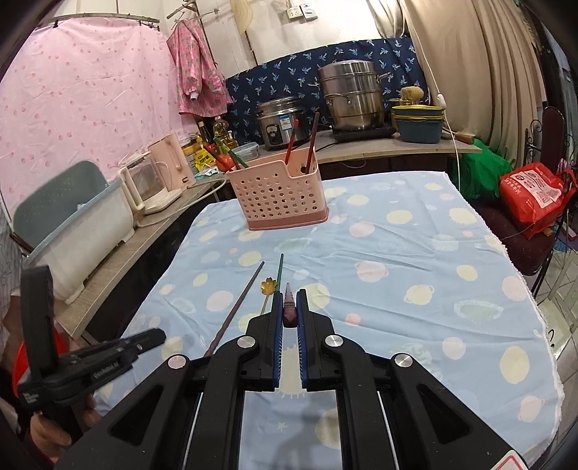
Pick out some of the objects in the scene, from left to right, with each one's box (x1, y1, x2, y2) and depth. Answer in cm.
pink plastic basket: [227, 148, 329, 230]; 43.8 cm
silver rice cooker: [257, 96, 310, 150]; 94.6 cm
stainless steel steamer pot: [319, 60, 391, 131]; 73.0 cm
blue plastic container: [396, 116, 444, 144]; 64.4 cm

